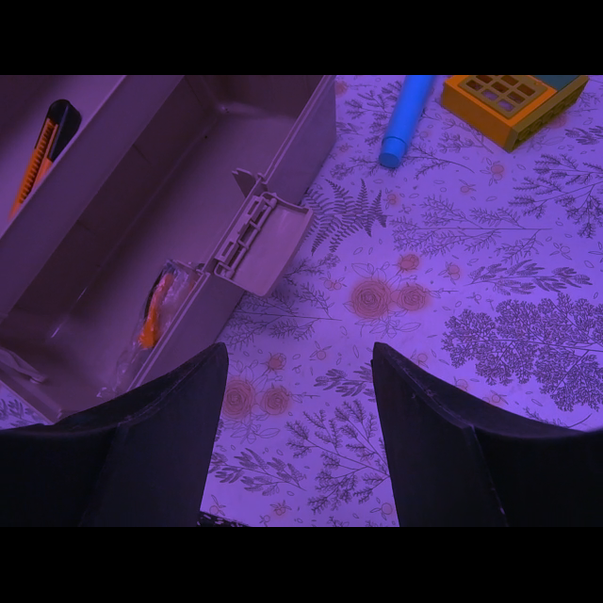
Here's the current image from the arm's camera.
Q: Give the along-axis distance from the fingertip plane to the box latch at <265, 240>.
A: Approx. 0.169 meters
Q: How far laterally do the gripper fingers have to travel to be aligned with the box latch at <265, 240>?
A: 0.031 meters to the left
